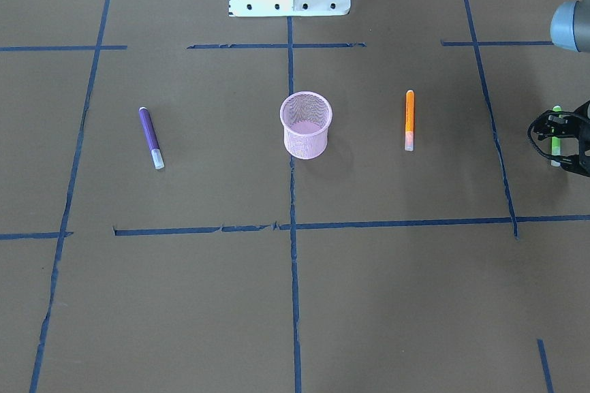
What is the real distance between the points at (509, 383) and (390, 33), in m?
0.710
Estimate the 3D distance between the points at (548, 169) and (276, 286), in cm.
55.4
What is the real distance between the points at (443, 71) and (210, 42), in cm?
49.5
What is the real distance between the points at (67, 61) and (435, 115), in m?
0.756
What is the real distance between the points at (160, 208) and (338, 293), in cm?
35.0
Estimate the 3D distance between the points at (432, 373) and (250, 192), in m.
0.433
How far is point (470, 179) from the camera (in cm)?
88.6
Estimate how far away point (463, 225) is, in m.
0.849
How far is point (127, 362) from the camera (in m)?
0.736
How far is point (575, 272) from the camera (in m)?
0.820
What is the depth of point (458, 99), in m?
0.964
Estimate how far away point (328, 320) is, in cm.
77.6
